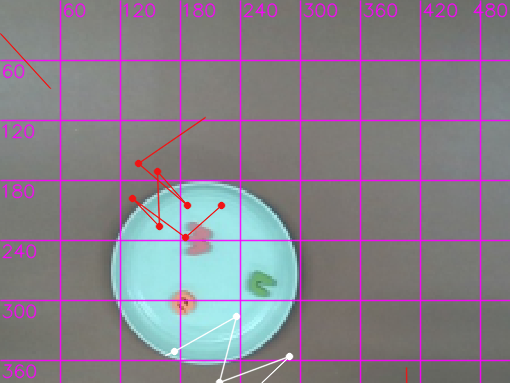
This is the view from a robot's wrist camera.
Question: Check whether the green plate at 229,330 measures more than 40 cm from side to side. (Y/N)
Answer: N.

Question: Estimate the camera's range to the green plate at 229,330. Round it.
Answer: 58 cm.

